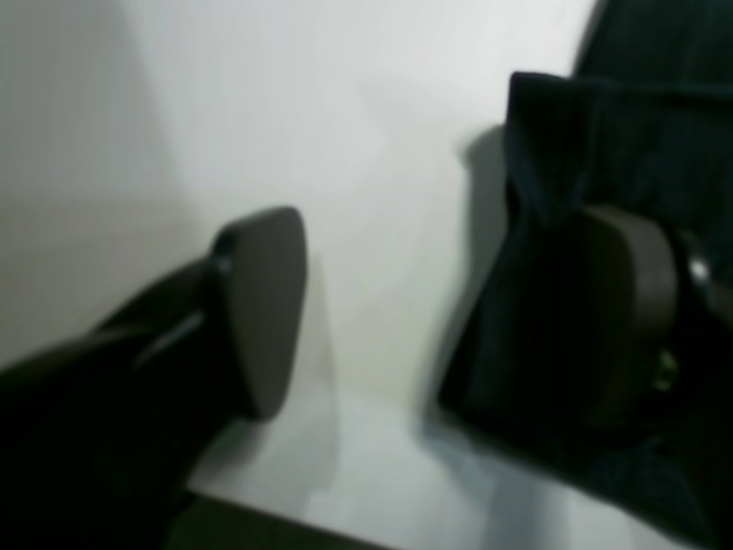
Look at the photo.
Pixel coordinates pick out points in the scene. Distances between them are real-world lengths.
From point (126, 335), how far is point (155, 345)?
0.4 cm
From point (266, 327), how far is point (405, 359)?
A. 6.2 cm B. 4.2 cm
B. 4.2 cm
From point (322, 242), how far is point (432, 182)?
A. 1.5 cm B. 3.0 cm C. 6.1 cm
B. 3.0 cm
Check whether point (405, 359) lies at a greater depth than point (155, 345).
A. Yes B. No
A. Yes
What is the depth value of point (266, 327)?
A. 9.4 cm B. 4.0 cm C. 6.1 cm D. 14.4 cm
A. 9.4 cm
Range to point (432, 182)?
A. 12.3 cm B. 6.0 cm
A. 12.3 cm
How do point (81, 315) and point (126, 335) compare, which is closer to the camera?
A. point (126, 335) B. point (81, 315)
A. point (126, 335)
Compute the depth of point (322, 242) in camera coordinates.
A. 23.9 cm B. 12.5 cm
B. 12.5 cm
